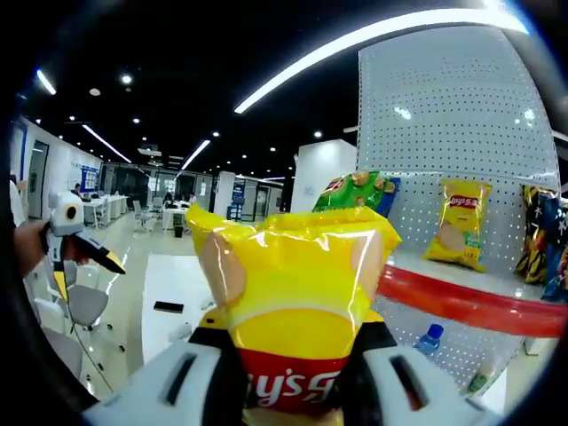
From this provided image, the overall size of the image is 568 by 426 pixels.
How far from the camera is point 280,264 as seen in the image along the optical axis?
0.221ft

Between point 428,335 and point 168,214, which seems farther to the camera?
point 168,214

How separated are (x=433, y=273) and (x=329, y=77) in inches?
95.61

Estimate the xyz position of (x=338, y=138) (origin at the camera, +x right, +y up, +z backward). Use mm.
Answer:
(819, 1335, -3091)

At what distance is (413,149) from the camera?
434 mm

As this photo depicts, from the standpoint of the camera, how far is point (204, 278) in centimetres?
118.1

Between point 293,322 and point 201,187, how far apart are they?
7266mm

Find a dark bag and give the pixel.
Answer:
[543, 240]

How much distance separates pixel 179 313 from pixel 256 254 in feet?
3.188

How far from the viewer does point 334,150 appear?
2947 mm

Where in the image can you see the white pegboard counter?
(453,98)

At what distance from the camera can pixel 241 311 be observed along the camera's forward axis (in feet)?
0.203

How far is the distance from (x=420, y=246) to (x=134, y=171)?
26.425 ft

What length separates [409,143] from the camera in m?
0.442

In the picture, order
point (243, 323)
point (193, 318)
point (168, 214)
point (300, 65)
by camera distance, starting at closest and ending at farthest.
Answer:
1. point (243, 323)
2. point (193, 318)
3. point (300, 65)
4. point (168, 214)

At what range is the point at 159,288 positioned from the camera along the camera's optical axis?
85.9 cm

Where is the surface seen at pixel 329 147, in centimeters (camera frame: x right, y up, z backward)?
(63.3, 112.7, -302.6)

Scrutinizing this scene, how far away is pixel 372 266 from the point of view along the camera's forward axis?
0.071 meters

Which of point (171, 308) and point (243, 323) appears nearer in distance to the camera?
point (243, 323)
